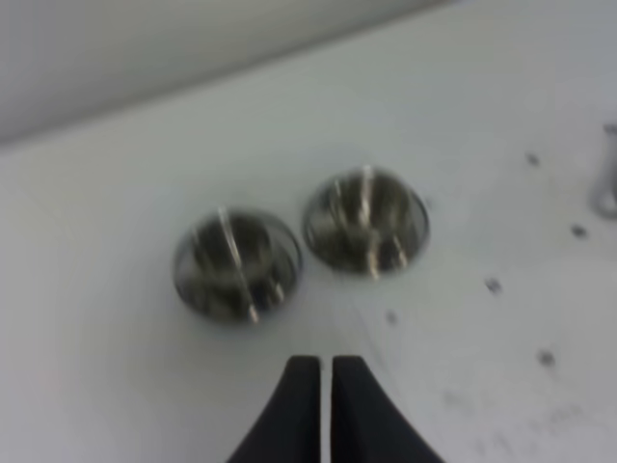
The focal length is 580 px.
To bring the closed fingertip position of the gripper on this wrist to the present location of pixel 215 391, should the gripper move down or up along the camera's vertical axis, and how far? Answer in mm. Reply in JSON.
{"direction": "down", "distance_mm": 62}

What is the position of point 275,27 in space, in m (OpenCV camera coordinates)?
(-0.038, -0.206, 0.583)

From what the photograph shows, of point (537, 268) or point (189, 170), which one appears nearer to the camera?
point (537, 268)

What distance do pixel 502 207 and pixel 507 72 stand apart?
0.161m

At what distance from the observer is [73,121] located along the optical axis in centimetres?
56.8

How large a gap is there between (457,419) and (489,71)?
326mm

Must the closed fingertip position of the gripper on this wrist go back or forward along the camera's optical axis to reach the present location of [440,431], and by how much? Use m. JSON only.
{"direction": "forward", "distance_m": 0.208}

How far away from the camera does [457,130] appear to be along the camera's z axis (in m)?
0.489

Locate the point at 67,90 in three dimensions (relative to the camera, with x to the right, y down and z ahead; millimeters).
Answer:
(-225, -133, 540)

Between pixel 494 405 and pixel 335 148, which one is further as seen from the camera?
pixel 335 148

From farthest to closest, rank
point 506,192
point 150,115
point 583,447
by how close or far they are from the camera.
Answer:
point 150,115, point 506,192, point 583,447

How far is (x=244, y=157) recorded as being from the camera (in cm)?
48.6

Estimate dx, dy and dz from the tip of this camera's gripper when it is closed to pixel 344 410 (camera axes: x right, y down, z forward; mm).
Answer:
(2, -1, -27)

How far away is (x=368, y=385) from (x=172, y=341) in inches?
11.03

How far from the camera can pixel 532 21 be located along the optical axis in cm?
55.9

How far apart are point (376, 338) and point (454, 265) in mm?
77

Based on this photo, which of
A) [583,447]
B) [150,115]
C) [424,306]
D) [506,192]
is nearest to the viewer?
[583,447]

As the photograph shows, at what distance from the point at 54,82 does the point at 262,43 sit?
200 millimetres

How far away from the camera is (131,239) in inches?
16.86

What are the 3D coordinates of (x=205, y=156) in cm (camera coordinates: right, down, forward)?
(-9.0, -6.5, 48.6)

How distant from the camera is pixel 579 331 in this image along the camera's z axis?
362 mm

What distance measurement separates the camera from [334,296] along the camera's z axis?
0.380 meters

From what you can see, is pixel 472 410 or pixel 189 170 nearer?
pixel 472 410

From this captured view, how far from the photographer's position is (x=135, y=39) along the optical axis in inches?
20.76

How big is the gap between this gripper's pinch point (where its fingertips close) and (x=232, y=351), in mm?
245

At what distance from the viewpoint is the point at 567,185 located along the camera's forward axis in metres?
0.444
